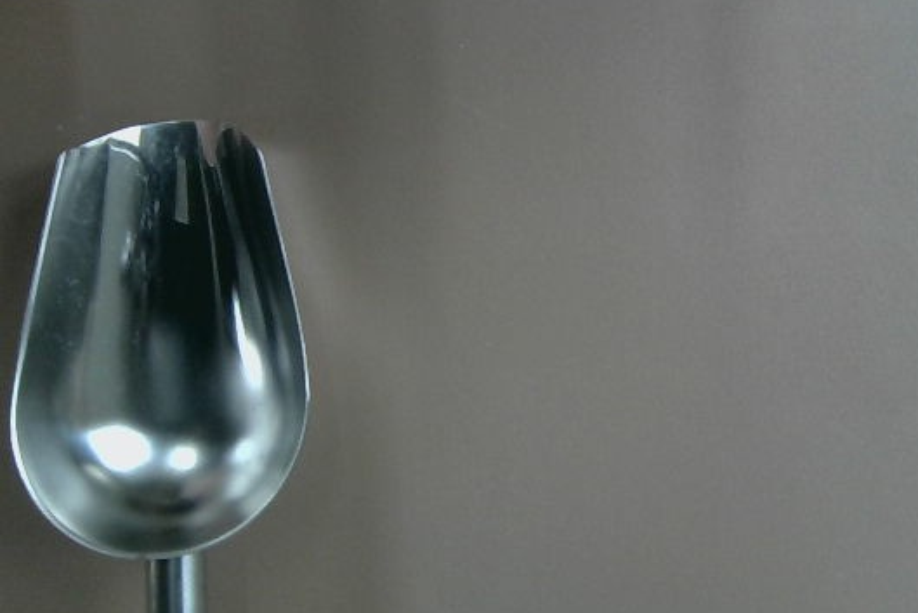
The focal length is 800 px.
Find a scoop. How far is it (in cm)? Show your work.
Position in the image: (157, 351)
Edges: (137, 557), (201, 124)
Size in pixels = sqrt((201 - 137)^2 + (557 - 124)^2) = 438 px
True size ≈ 14.9 cm
Distance from the camera = focal length * true size / size in pixels = 800 * 14.9 / 438 = 27.2 cm
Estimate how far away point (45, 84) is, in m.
0.294
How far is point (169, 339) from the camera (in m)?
0.284
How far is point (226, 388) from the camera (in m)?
0.286
